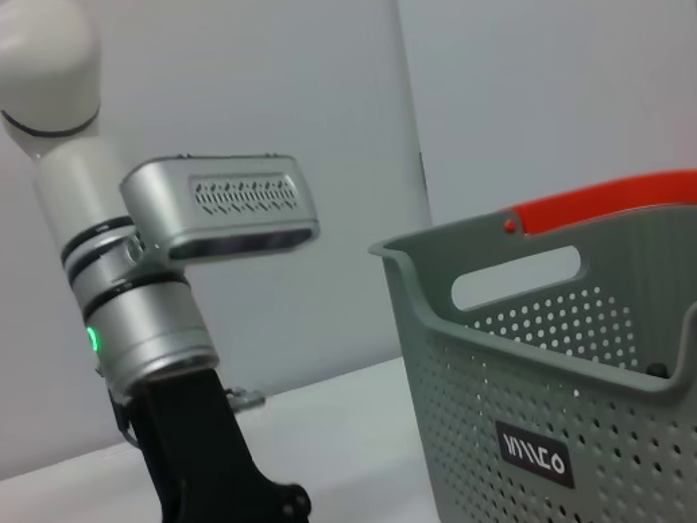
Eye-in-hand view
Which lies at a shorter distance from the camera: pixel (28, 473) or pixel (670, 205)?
Pixel (670, 205)
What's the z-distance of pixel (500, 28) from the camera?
Approx. 807 millimetres
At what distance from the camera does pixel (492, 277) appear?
Approx. 899 millimetres
